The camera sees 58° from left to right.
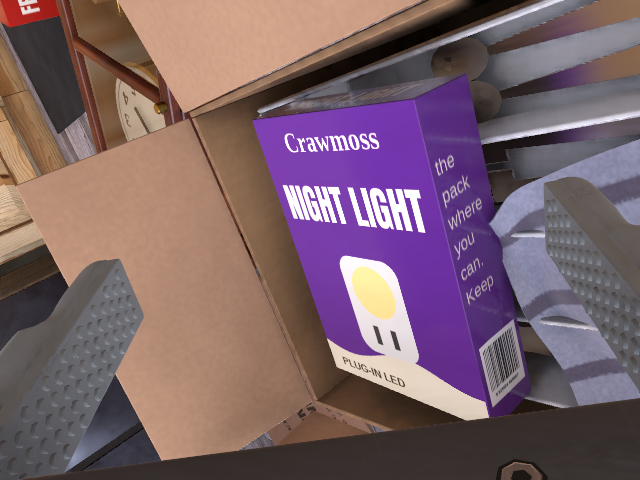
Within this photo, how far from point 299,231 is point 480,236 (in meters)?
0.140

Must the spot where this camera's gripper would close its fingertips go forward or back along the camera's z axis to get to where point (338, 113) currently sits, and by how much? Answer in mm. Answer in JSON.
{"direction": "forward", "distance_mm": 174}

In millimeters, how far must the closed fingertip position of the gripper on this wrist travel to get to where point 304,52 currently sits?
178

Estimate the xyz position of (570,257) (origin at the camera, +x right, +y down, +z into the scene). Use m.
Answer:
(0.057, 0.004, 0.130)

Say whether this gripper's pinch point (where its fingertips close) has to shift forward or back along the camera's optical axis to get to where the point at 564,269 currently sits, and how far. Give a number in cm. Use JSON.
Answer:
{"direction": "back", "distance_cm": 1.9}

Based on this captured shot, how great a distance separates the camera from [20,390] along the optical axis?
11.0cm

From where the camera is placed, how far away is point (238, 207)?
45.7cm

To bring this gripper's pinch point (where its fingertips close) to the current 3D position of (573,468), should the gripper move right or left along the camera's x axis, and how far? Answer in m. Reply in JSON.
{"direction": "right", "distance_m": 0.022}

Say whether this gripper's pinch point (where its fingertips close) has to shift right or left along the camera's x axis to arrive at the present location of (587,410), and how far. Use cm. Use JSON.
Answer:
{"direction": "right", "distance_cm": 2.6}

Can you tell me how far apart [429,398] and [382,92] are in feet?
0.670

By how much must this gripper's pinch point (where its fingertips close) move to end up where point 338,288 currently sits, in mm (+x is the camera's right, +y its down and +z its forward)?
(11, 31, 259)

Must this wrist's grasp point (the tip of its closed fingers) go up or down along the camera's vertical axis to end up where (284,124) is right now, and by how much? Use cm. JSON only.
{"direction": "up", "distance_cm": 7.8}

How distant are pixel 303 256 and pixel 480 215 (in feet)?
0.489

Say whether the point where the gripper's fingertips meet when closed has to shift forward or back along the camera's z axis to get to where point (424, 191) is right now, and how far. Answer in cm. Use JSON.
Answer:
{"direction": "forward", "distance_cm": 15.1}

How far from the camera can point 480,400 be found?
0.348m

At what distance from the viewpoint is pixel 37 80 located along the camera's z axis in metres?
1.715

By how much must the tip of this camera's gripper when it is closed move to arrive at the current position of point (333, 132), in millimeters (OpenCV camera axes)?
(5, -67, 185)

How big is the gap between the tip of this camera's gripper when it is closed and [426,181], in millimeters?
160

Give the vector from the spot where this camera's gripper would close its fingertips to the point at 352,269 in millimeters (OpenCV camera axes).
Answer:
(19, 16, 235)

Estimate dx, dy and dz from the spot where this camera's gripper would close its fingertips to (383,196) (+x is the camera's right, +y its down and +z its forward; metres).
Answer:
(0.034, -0.029, 0.177)
